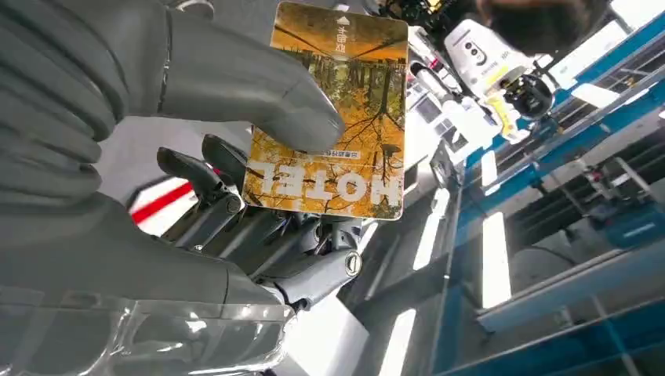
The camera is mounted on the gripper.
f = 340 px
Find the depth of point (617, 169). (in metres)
1.50 m

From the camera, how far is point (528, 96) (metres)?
1.59 m

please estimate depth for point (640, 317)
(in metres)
1.46 m

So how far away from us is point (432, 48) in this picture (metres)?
1.66 m

